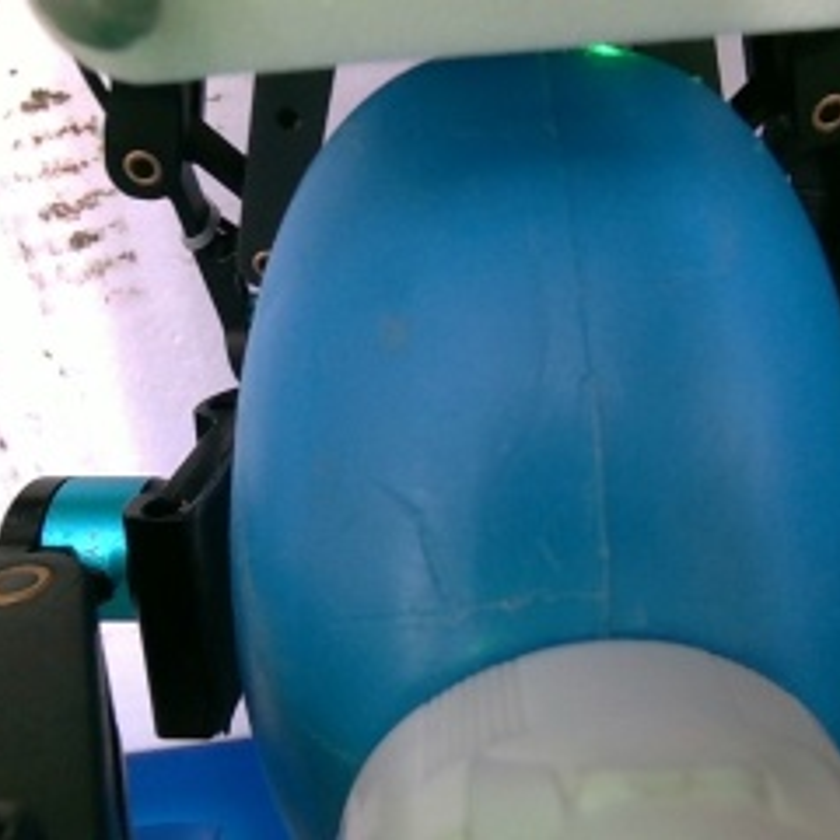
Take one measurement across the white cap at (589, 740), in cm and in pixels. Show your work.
Physical span ≈ 3.3 cm
Edges: (383, 740), (827, 740)
Apparent span = 827 - 383 = 444 px
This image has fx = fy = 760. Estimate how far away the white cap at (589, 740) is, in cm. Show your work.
Distance = focal length · physical span / apparent span = 760 · 3.3 / 444 = 5.6 cm
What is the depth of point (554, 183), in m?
0.069
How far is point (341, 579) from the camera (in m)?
0.065
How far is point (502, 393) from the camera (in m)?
0.065
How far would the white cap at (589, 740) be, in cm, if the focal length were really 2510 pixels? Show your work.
Distance = focal length · physical span / apparent span = 2510 · 3.3 / 444 = 18.7 cm
